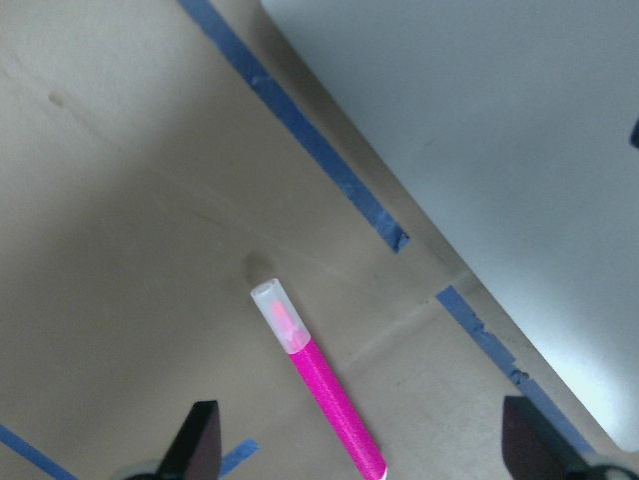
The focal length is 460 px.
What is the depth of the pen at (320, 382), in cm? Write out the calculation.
Real size ~ 1.5 cm
Opposite edges: (309, 389), (333, 375)
Size in the image = sqrt((333 - 309)**2 + (389 - 375)**2) = 28 px
Depth = focal length * real size / size in the image = 460 * 1.5 / 28 = 24.6 cm
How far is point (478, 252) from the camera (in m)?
0.220
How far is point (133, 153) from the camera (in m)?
0.215
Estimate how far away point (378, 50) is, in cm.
19.3
